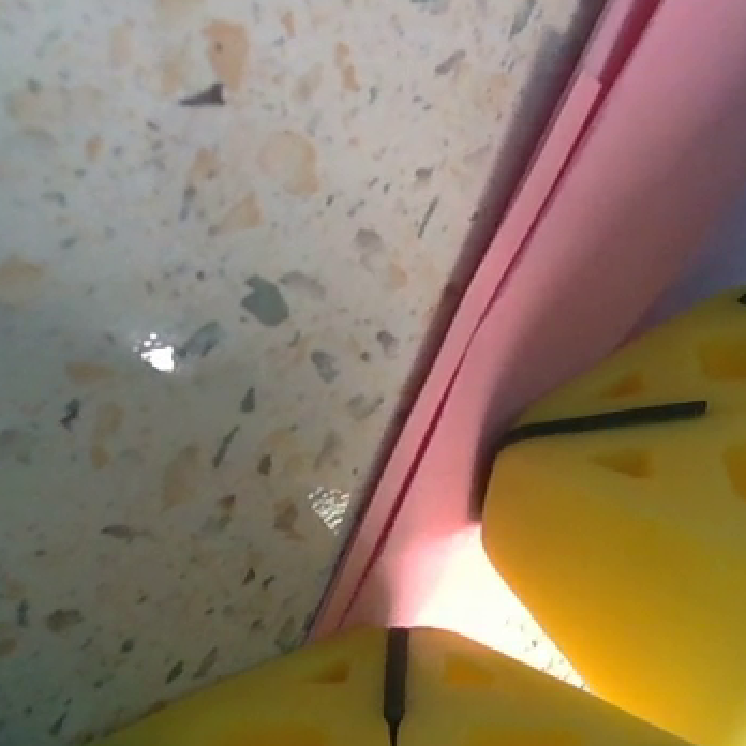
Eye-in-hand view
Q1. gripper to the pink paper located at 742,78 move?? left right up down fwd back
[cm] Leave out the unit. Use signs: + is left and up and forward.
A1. [-4.2, 5.8, 3.9]

